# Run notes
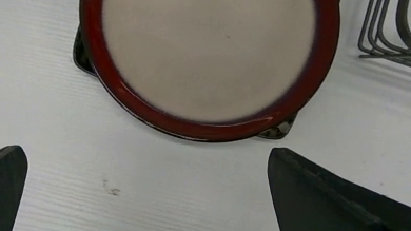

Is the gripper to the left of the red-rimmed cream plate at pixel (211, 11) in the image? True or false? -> True
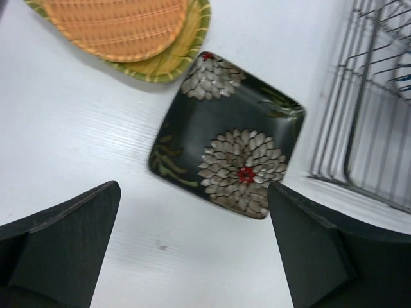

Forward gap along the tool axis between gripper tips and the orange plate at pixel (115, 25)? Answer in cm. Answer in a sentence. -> Along the gripper's pointing direction, the orange plate at pixel (115, 25) lies ahead of the fingertips by 25.4cm.
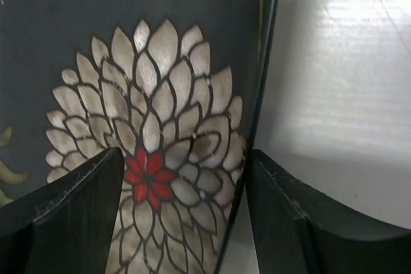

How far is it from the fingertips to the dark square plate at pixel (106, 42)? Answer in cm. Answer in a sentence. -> The separation between the fingertips and the dark square plate at pixel (106, 42) measures 5.8cm.
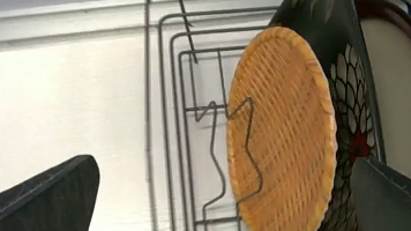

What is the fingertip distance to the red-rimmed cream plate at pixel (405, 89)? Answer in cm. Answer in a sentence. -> From the fingertips, the distance to the red-rimmed cream plate at pixel (405, 89) comes to 19.3cm.
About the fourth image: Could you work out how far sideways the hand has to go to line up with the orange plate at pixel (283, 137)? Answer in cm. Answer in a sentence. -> Taken left-right from the claw, the orange plate at pixel (283, 137) is located 3.8cm right.
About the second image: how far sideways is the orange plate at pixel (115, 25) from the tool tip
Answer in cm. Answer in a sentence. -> The sideways correction needed to align the end effector with the orange plate at pixel (115, 25) is 10.8cm left.
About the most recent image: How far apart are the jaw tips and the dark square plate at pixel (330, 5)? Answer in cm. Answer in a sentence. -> Distance from the claw tips to the dark square plate at pixel (330, 5) is estimated at 19.7cm.
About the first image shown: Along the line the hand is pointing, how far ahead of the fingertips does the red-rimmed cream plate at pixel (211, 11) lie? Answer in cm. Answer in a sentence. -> The fingertips would draw even with the red-rimmed cream plate at pixel (211, 11) after a forward move of 18.9cm.
